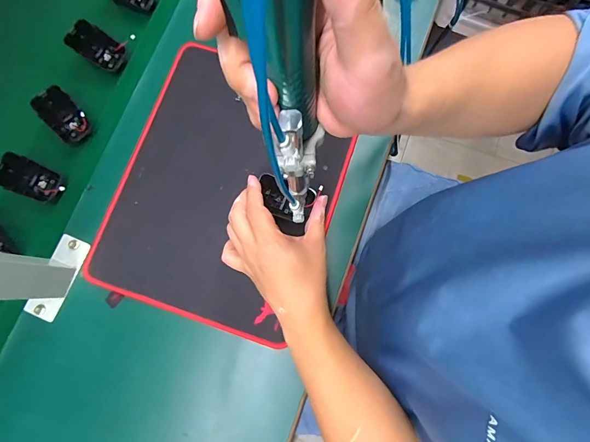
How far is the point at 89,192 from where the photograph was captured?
444 mm

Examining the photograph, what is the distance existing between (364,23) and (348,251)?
0.31m

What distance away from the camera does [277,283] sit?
35.8cm

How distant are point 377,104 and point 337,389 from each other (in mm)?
275

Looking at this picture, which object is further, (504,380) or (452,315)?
(452,315)

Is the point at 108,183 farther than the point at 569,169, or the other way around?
the point at 108,183

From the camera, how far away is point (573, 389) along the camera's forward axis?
190 mm

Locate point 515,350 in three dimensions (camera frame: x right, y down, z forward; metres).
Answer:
(0.146, 0.086, 0.231)

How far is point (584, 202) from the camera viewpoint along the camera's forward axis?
230 mm

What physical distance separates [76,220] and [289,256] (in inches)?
11.07

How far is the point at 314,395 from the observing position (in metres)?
0.36

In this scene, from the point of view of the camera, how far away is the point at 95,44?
0.46 m

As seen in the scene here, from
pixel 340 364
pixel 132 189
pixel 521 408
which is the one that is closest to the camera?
pixel 521 408

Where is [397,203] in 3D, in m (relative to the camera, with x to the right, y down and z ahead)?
(0.164, -0.028, 0.559)

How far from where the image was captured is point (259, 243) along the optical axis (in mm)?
360

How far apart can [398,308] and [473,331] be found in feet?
0.35

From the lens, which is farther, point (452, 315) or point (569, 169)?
point (452, 315)

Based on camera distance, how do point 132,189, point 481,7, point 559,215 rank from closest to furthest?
point 559,215 → point 132,189 → point 481,7

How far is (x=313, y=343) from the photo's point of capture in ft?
1.15

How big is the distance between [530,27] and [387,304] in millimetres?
294

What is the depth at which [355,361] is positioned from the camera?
368 millimetres

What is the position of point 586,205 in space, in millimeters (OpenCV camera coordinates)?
(191, -10, 228)

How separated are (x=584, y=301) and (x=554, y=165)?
11.7 centimetres
